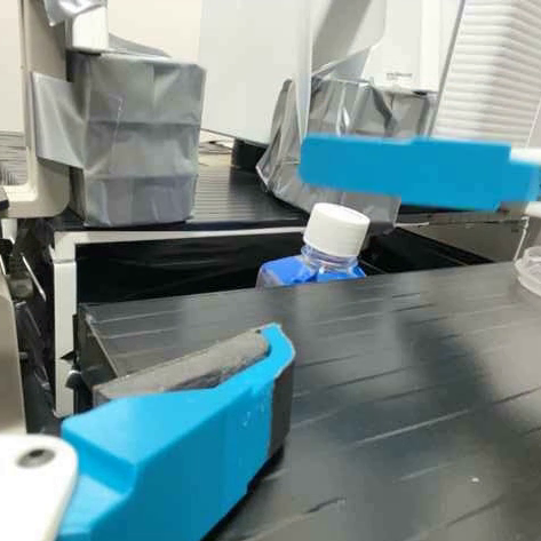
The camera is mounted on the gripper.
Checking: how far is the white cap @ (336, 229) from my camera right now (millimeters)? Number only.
326
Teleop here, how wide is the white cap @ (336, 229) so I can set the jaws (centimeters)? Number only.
3.8
